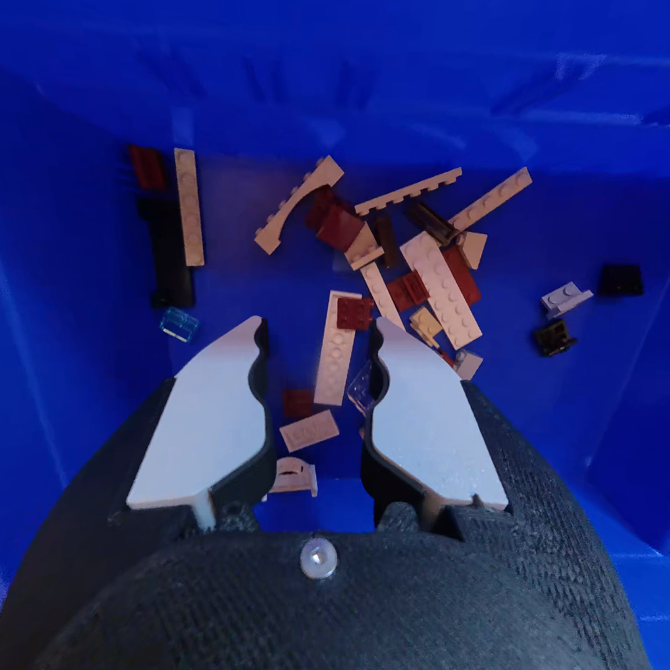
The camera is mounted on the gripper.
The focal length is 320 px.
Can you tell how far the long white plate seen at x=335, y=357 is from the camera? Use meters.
Close to 0.17 meters.

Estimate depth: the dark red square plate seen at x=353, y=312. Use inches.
About 6 inches.

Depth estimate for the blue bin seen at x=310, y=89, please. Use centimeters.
Somewhere near 9 centimeters.

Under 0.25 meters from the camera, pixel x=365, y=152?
yep

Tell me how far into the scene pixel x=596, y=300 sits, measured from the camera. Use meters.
Depth: 0.18 meters.

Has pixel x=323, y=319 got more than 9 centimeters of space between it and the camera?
yep

